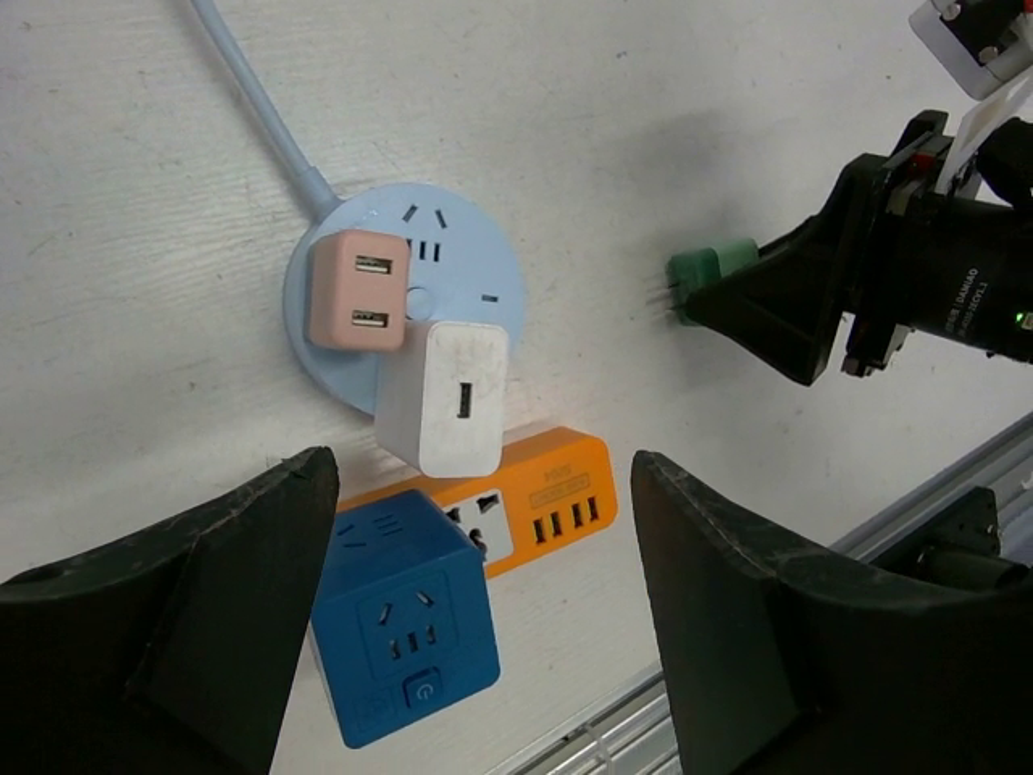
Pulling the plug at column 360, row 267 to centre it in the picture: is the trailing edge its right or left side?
left
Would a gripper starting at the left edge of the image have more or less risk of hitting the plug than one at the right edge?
more
